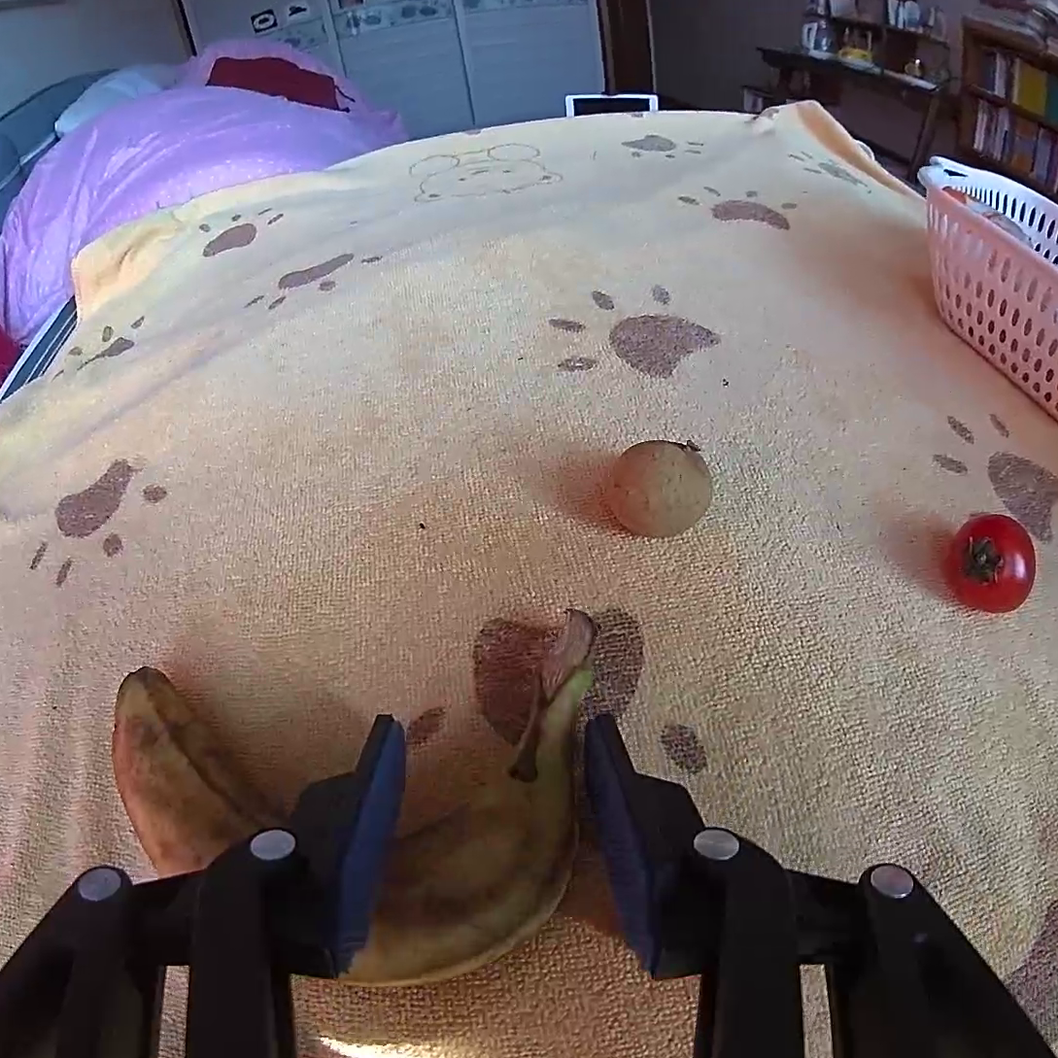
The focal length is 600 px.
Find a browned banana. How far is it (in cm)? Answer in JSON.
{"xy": [489, 870], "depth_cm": 9.9}
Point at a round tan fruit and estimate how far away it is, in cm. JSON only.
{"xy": [660, 501], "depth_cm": 14.6}
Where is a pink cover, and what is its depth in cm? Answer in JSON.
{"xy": [188, 152], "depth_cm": 73.9}
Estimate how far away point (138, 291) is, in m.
0.329
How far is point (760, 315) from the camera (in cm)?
21.8
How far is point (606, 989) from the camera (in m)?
0.098
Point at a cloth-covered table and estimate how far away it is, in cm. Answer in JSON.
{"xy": [355, 404], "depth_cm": 20.7}
